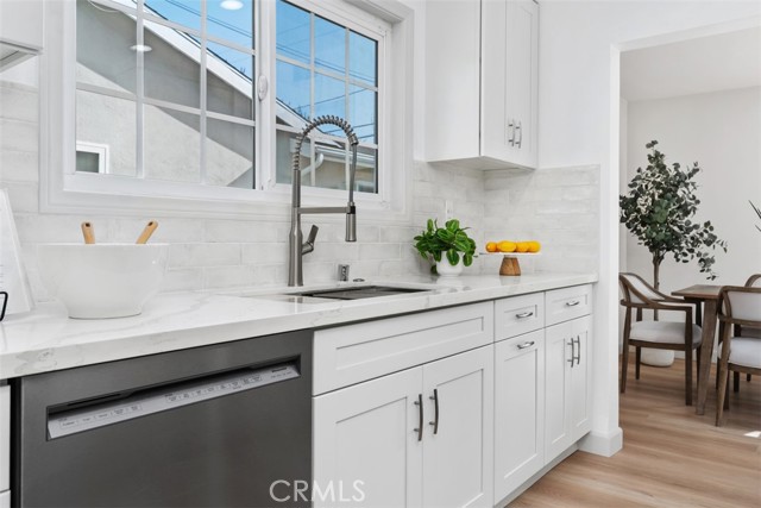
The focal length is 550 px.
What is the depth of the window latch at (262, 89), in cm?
202.1
